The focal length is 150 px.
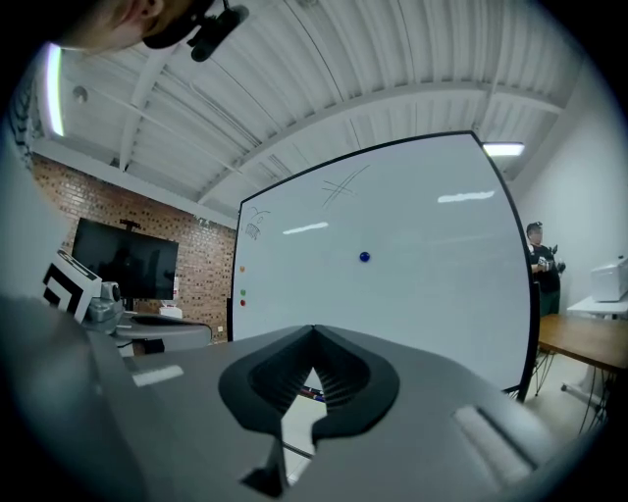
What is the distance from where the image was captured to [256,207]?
2.553 feet

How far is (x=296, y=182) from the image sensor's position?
2.196ft

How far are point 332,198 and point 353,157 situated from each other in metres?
0.21

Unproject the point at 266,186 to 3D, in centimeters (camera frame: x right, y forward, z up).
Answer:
(-89.7, 256.6, 116.0)

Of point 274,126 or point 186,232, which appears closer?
point 274,126

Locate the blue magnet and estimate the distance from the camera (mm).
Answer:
[364, 257], 447 mm

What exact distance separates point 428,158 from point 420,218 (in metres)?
0.25

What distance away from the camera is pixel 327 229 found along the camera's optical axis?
20.97 inches

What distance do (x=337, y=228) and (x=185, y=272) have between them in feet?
9.64

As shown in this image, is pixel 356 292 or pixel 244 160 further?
pixel 244 160

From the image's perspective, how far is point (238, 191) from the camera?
2.58 m

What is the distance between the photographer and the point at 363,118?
1499 mm

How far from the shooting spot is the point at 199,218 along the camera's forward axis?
254.6 centimetres

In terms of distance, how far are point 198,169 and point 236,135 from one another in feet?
3.23

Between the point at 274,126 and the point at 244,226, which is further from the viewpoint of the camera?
the point at 274,126

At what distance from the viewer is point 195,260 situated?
92.61 inches

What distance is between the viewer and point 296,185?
664mm

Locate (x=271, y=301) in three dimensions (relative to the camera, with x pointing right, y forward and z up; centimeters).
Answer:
(-17.9, 58.0, -21.7)
